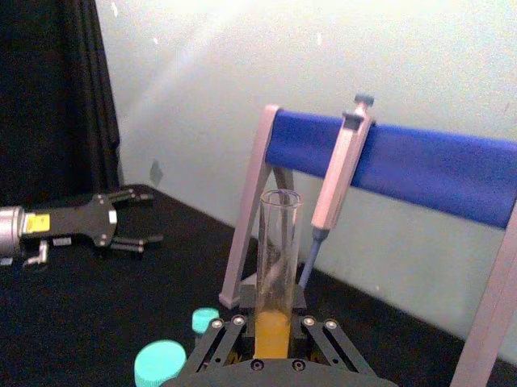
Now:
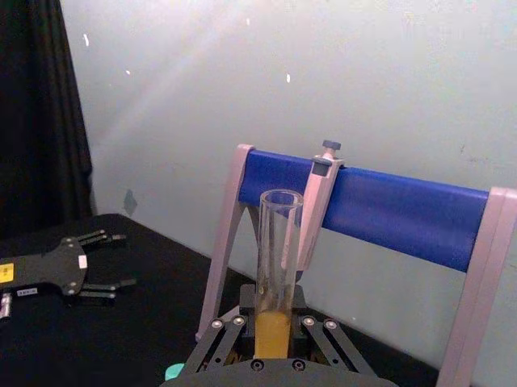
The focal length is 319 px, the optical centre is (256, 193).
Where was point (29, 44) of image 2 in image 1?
[60, 14]
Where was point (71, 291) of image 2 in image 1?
[102, 243]
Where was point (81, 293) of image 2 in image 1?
[111, 245]
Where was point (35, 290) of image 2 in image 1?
[69, 240]
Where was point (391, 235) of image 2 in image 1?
[423, 192]
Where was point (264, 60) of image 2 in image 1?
[294, 21]
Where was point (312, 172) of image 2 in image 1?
[342, 128]
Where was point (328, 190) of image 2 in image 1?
[359, 147]
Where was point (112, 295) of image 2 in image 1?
[141, 249]
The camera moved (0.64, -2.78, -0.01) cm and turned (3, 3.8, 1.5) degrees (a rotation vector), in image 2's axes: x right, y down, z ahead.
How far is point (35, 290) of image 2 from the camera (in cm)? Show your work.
Same point in image 1: (69, 240)
Lens distortion: small
With the camera's turn undone = (69, 240) rotated by (-3, -3.8, -1.5) degrees = (39, 265)
Disparity in y = 265 - 290 = -25 px
Pixels from centre = 265 - 193 = 72 px
Depth = (focal length * move down - pixels from centre * move ahead) / disparity = (319 * (-2.78) - 72 * (-0.01)) / (-25) = (-886.82 - (-0.72)) / (-25) = -886.1 / (-25) = 35.4 cm
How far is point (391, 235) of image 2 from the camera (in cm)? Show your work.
Same point in image 1: (423, 192)
Lens distortion: small
With the camera's turn undone = (423, 192) rotated by (-3, -3.8, -1.5) degrees = (397, 205)
Disparity in y = 205 - 235 = -30 px
Pixels from centre = 205 - 193 = 12 px
Depth = (focal length * move down - pixels from centre * move ahead) / disparity = (319 * (-2.78) - 12 * (-0.01)) / (-30) = (-886.82 - (-0.12)) / (-30) = -886.7 / (-30) = 29.6 cm
